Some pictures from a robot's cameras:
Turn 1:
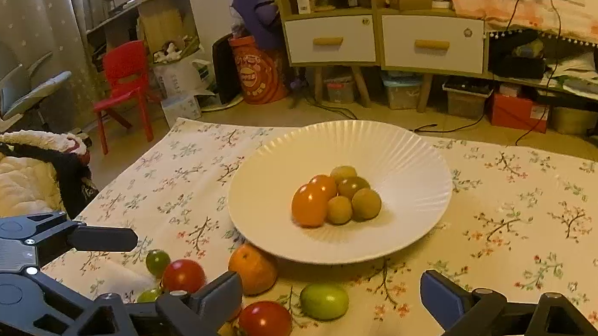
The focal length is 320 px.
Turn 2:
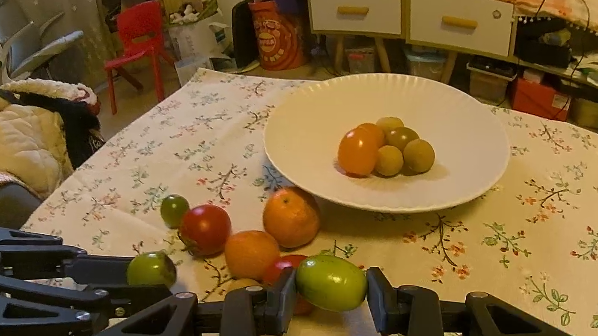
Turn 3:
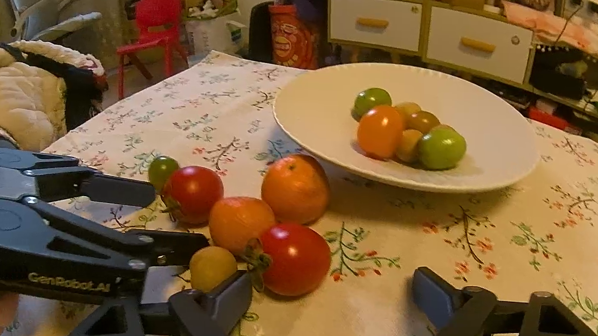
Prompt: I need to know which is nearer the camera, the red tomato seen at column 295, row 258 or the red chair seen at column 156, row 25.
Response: The red tomato.

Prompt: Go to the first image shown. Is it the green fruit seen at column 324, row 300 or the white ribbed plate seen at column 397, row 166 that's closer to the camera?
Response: The green fruit.

